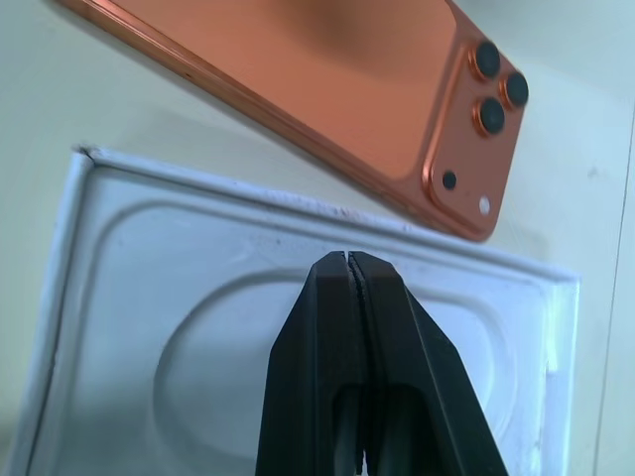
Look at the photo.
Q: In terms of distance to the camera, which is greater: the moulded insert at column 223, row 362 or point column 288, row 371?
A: The moulded insert at column 223, row 362 is more distant.
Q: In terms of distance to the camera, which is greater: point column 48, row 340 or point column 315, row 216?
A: Point column 315, row 216 is more distant.
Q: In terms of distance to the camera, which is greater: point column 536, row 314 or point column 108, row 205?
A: Point column 536, row 314 is more distant.
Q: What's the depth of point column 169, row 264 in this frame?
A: 0.088 meters.
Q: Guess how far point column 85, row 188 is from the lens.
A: Estimated at 0.087 meters.
